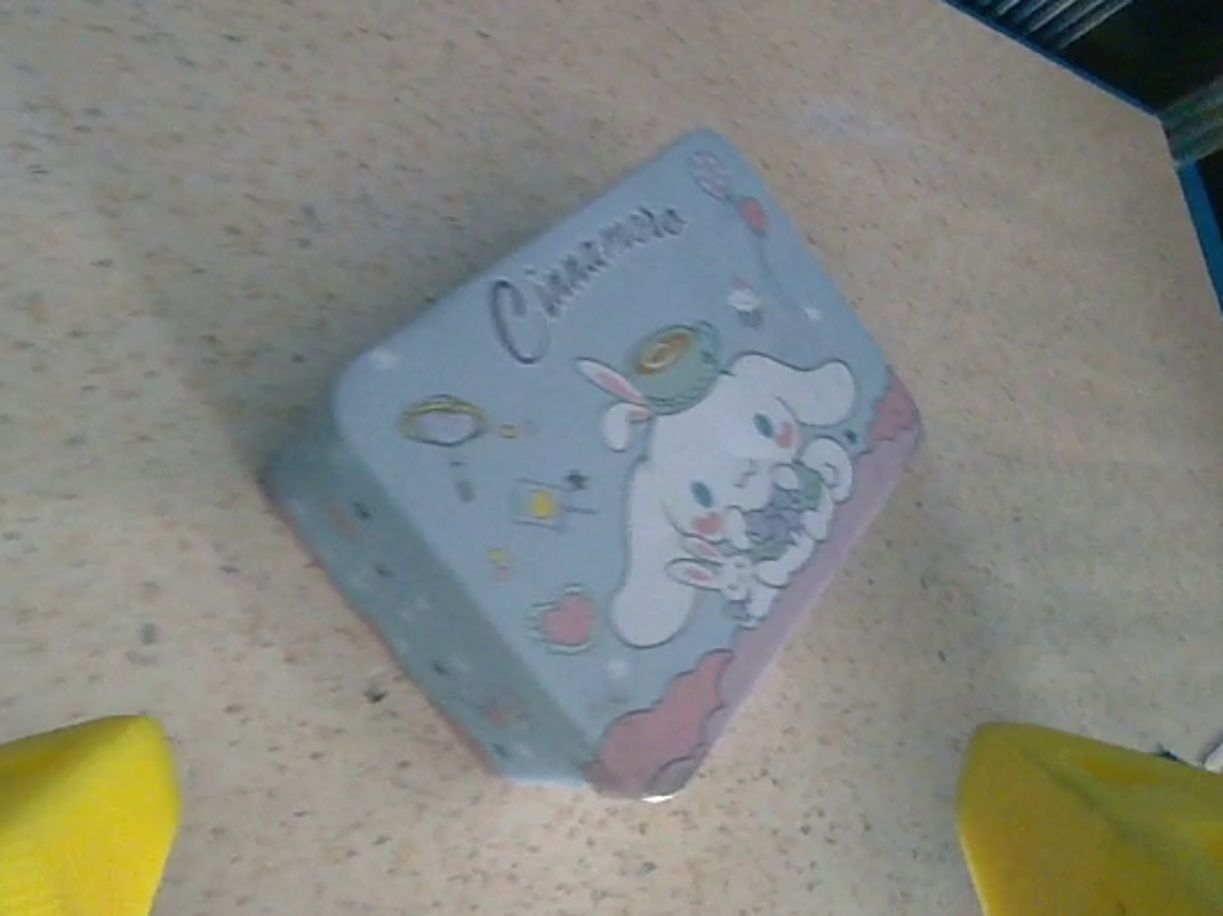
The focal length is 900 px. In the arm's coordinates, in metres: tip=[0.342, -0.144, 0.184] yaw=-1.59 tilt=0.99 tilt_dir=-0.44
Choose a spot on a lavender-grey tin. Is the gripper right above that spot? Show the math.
Lavender-grey tin: pixel (589, 485)
Going straight down, the gripper lands at: (212, 786)
Error right in the image ≈ 0.065 m
Error up in the image ≈ 0.071 m
Image right, in the arm's axes = (cos(yaw), sin(yaw)) = (cos(-1.59), sin(-1.59)) = (-0.019, -1.000)
Image up, in the arm's axes = (-sin(yaw), cos(yaw)) = (1.000, -0.019)
Move = error right · image right + error up · image up = 0.065 · (-0.019, -1.000) + 0.071 · (1.000, -0.019) = (0.070, -0.066) m
Target = tip + move = (0.342, -0.144) + (0.070, -0.066) = (0.412, -0.210) m
Distance to move = √(0.070² + (-0.066)²) = 0.096 m
Lined up (within 0.02 m)? 0.096 ≥ 0.02, so no
